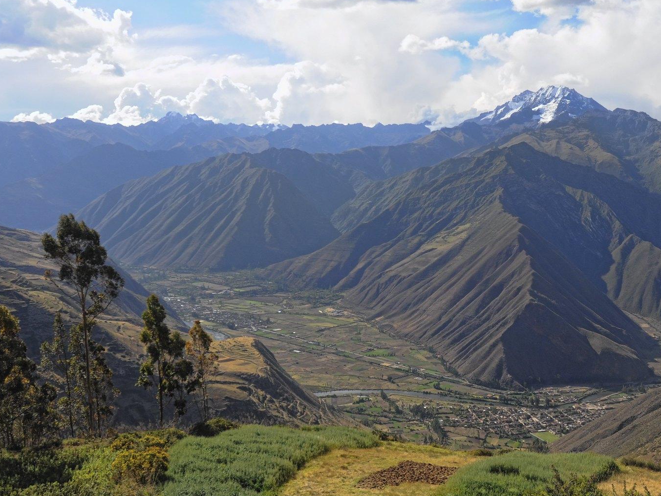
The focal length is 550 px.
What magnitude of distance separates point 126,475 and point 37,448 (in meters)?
10.2

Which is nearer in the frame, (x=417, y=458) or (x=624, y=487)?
(x=624, y=487)

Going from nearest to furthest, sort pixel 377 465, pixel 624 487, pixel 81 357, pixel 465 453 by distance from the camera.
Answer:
pixel 624 487
pixel 377 465
pixel 465 453
pixel 81 357

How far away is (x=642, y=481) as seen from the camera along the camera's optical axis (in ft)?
107

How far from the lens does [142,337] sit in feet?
167

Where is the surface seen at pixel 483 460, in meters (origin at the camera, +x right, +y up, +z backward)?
(9.99, -13.83, -34.78)

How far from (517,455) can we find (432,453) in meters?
8.17

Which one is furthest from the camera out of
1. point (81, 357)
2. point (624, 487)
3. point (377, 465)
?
point (81, 357)

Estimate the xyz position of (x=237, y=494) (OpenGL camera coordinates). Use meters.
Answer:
(-4.84, -13.03, -29.26)

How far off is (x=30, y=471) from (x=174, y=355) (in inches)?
810

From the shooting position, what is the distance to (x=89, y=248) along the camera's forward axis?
151ft

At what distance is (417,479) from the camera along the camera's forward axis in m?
34.7

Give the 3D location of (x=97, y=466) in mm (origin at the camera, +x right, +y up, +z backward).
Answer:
(-13453, -12783, -33053)

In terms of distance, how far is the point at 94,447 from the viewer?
37.9m

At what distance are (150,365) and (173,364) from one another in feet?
7.98

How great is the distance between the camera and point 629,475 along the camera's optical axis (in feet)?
112

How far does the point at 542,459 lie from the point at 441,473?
6.88m

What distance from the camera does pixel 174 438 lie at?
1628 inches

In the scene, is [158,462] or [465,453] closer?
[158,462]

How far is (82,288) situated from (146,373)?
1054 centimetres

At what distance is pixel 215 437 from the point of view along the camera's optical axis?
41617mm

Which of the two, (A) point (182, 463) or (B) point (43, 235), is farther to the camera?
(B) point (43, 235)

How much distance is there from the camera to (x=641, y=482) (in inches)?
1282
